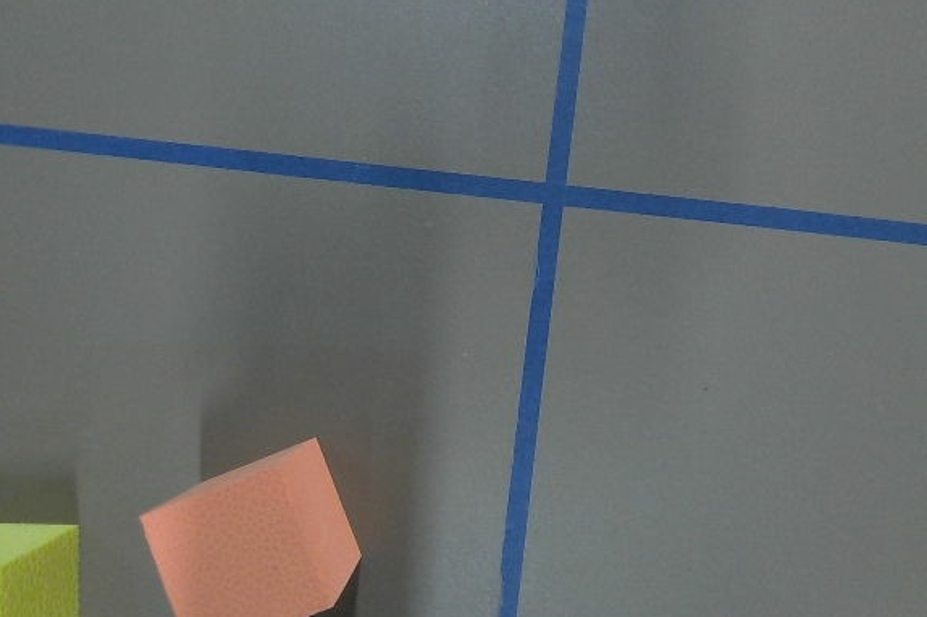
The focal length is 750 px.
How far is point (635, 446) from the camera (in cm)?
35.3
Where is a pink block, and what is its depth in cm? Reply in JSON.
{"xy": [254, 548], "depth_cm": 28.9}
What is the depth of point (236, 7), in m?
0.36
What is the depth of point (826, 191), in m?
0.35
